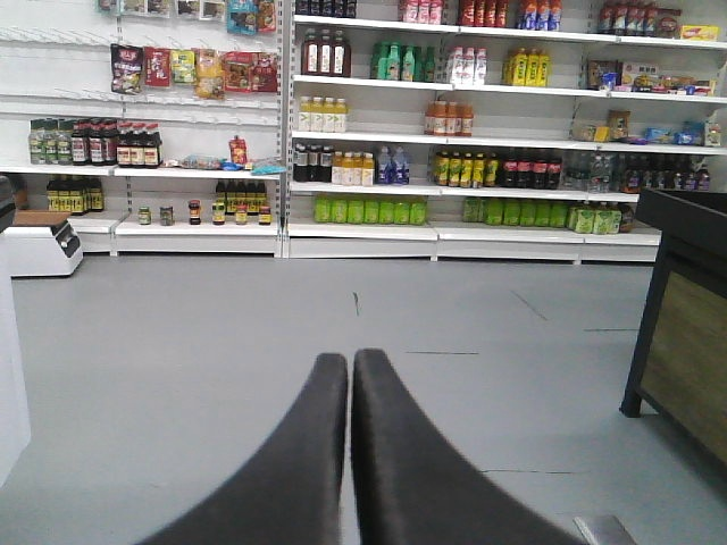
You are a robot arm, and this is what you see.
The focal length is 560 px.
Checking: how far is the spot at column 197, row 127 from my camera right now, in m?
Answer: 3.309 m
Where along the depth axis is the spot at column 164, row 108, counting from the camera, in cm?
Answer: 324.1 cm
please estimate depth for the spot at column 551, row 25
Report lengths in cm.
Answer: 311.2 cm
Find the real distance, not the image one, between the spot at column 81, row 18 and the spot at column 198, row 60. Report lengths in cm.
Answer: 63.8 cm
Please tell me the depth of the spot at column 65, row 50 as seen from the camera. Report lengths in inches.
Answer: 121.6 in
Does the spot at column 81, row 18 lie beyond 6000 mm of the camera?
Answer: No
